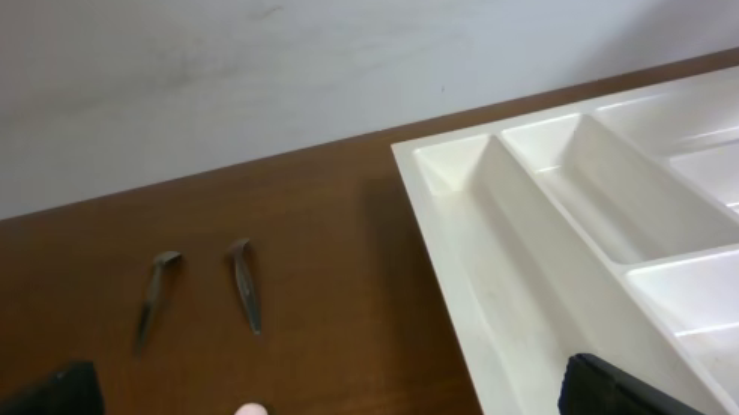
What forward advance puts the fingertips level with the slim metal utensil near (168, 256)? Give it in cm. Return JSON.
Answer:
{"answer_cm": 33.0}
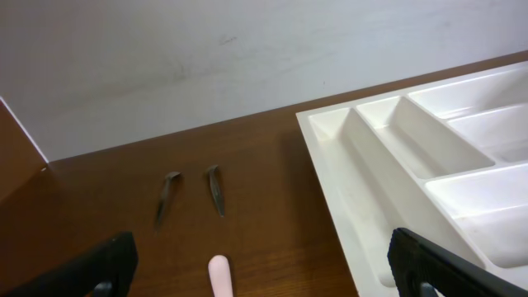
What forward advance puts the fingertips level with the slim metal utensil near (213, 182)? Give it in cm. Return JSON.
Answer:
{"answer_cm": 29.0}
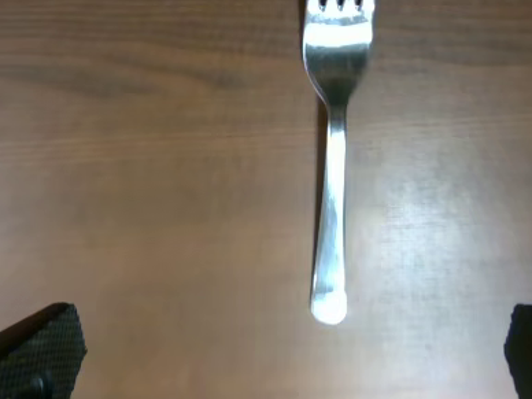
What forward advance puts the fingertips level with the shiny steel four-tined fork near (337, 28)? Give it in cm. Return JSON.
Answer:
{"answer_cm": 10.3}
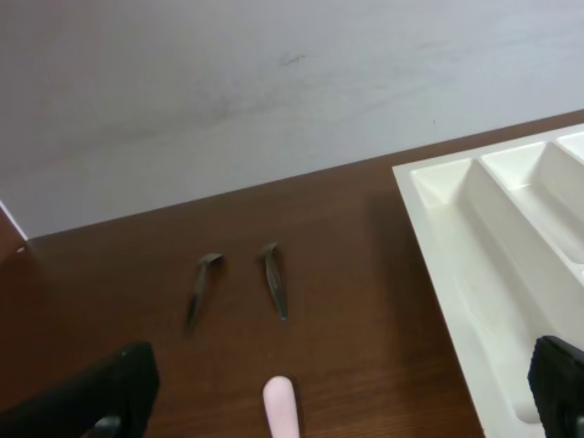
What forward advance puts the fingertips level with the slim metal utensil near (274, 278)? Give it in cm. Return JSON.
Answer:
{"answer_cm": 27.1}
